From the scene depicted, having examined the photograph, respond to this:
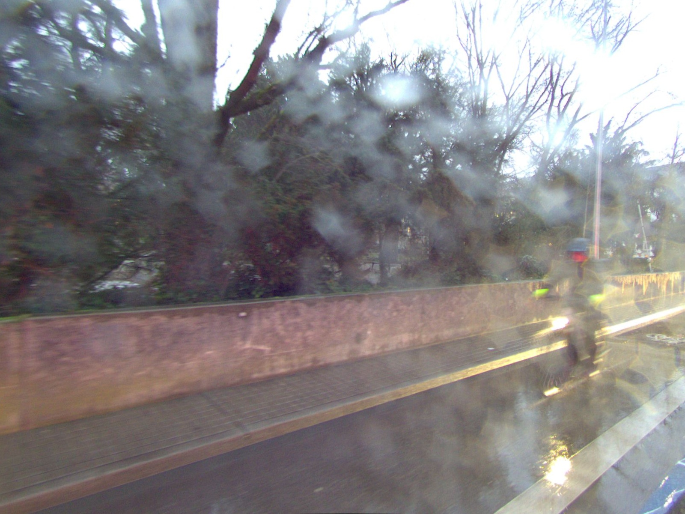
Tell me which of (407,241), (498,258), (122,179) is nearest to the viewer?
(122,179)

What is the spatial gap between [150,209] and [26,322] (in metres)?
2.94

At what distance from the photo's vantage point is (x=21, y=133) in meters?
5.29

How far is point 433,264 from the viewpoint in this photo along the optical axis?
342 inches

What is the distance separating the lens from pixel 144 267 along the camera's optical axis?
652cm

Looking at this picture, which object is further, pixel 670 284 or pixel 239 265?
pixel 670 284

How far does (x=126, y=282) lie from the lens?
267 inches

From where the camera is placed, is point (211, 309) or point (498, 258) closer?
point (211, 309)

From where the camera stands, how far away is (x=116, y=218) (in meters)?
5.37

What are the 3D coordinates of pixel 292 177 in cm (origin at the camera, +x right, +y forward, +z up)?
(-89, 758, 136)

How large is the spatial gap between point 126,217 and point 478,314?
5.48 m

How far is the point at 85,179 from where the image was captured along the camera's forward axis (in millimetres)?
5369

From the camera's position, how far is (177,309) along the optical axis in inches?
221

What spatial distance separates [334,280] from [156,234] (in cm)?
283

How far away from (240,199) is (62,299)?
4.13 m

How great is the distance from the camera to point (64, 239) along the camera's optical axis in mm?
5861

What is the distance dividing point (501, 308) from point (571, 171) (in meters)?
16.1

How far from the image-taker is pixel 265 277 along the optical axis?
21.2ft

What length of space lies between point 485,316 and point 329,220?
123 inches

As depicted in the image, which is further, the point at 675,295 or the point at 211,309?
the point at 675,295

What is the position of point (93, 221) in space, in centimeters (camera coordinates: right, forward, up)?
(-343, 590, 47)

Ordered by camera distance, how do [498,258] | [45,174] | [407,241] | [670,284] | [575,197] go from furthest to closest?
[575,197] > [670,284] > [498,258] > [407,241] > [45,174]

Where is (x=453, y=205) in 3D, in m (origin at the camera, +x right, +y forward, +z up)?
(2.32, 8.79, 1.02)
